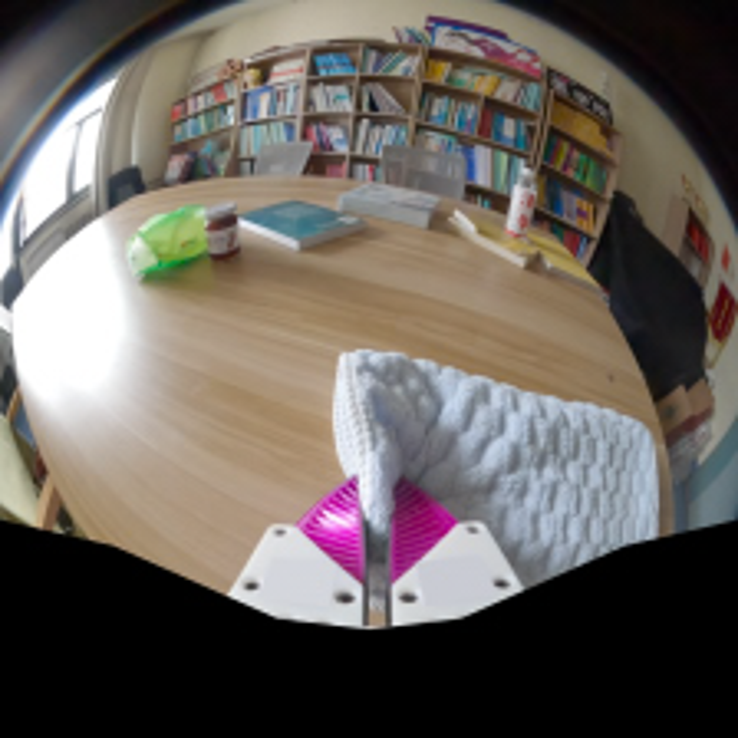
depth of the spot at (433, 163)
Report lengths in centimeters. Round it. Approximately 119 centimeters
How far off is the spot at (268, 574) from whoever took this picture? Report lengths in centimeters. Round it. Approximately 7 centimeters
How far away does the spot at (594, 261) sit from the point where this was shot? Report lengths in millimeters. Approximately 1460 millimeters
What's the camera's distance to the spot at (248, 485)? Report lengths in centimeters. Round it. Approximately 18 centimeters
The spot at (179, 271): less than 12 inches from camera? No
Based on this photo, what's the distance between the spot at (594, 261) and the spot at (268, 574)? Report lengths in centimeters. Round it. Approximately 230 centimeters
